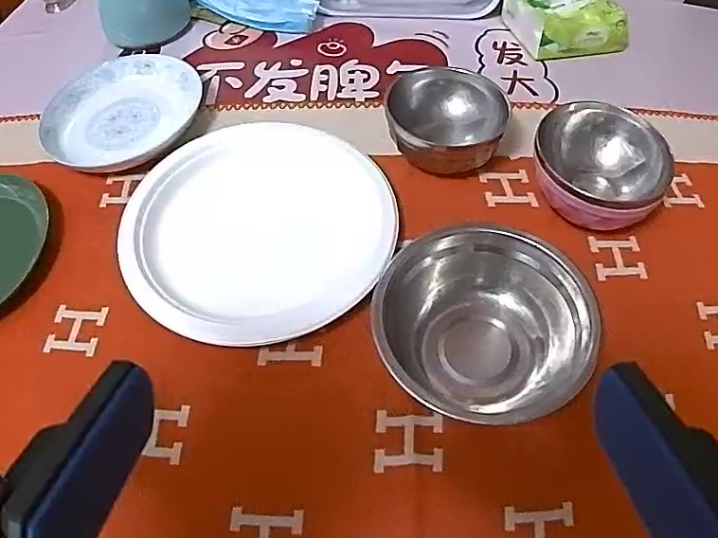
(1) If the robot must push one through a tight opening, which is the riskier choice, the smaller steel bowl at (447, 117) or the large white plate at (258, 232)?
Solution: the large white plate
(2) Lit by the same flash from equal distance, which of the large white plate at (258, 232) or the smaller steel bowl at (447, 117) would block more of the light?
Solution: the large white plate
